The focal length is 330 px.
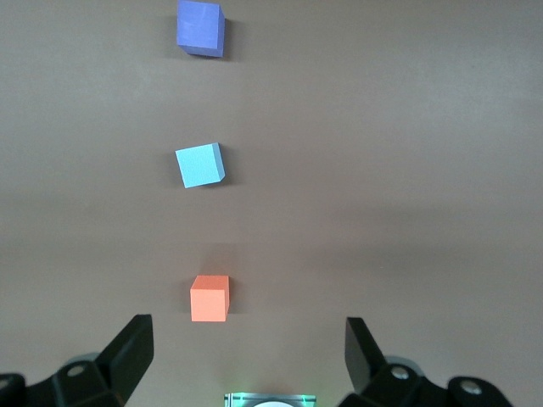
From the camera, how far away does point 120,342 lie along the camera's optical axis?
0.407 ft

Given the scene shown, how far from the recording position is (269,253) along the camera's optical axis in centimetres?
61.9

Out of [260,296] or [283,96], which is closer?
[283,96]

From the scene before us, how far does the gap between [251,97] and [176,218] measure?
254 millimetres

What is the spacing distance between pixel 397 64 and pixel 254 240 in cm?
39.3

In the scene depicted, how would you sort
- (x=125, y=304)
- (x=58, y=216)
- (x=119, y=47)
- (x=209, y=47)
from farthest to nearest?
(x=125, y=304) → (x=58, y=216) → (x=119, y=47) → (x=209, y=47)

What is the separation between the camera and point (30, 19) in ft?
1.715

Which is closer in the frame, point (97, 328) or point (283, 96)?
point (283, 96)

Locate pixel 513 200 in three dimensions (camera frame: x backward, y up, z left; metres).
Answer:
(-0.602, 0.008, -0.444)

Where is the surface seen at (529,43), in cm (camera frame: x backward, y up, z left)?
(-54.2, 26.8, -42.4)

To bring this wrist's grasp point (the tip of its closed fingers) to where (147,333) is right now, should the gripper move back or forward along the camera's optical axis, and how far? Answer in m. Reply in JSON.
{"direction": "back", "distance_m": 0.021}

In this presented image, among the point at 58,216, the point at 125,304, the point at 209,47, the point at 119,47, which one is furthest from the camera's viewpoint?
the point at 125,304

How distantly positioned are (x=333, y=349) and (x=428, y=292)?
22.0 centimetres

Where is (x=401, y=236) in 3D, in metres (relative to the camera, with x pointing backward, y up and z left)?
(-0.614, -0.059, -0.240)

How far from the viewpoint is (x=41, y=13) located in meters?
0.521

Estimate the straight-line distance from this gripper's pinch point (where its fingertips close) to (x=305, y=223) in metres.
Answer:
0.448

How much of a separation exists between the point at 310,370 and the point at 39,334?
21.75 inches

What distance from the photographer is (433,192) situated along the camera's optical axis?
0.596m

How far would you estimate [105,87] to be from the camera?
54.7 cm

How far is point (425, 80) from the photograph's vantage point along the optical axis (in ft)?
1.811

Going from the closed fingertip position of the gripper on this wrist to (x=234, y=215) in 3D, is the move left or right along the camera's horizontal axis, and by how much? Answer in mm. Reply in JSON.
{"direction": "left", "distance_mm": 61}

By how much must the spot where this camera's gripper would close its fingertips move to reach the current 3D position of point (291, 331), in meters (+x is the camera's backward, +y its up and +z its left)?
(-0.494, -0.196, -0.046)

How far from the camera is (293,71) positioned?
546 millimetres

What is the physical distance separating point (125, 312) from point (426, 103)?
26.81 inches

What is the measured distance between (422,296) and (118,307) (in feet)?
1.962

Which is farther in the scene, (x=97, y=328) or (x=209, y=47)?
(x=97, y=328)

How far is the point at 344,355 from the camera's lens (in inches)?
26.49
